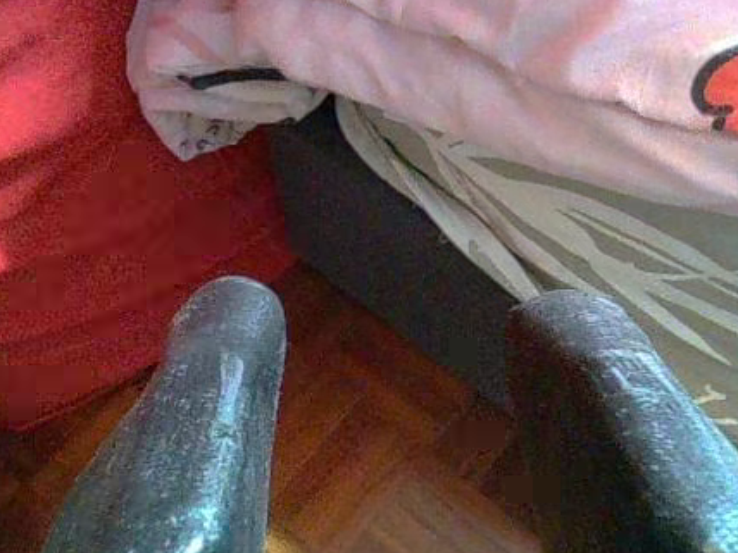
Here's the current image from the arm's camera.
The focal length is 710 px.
<question>Are the camera and the wooden floor located at (x=376, y=505) more than 100 centimetres apart?</question>
<answer>No.</answer>
<question>Please determine how far apart the point at (x=704, y=460) and the wooden floor located at (x=376, y=505) are. (in centimeters) Just the number.</question>
<answer>56</answer>
<question>Along the viewing direction, how far away is the point at (x=107, y=395) in centimeters? Just the number.</question>
<answer>63</answer>
<question>Please give distance of the point at (x=685, y=335) from the point at (x=611, y=409). (in centimeters) Just the number.</question>
<answer>32</answer>
<question>Say the depth of the point at (x=462, y=460). (in centimeters) Just the number.</question>
<answer>61</answer>
<question>the point at (x=704, y=460) further than 3 centimetres from cam</question>
<answer>Yes.</answer>
<question>Estimate the distance from the camera to the point at (x=685, y=335). (in centimeters) Just the number.</question>
<answer>35</answer>
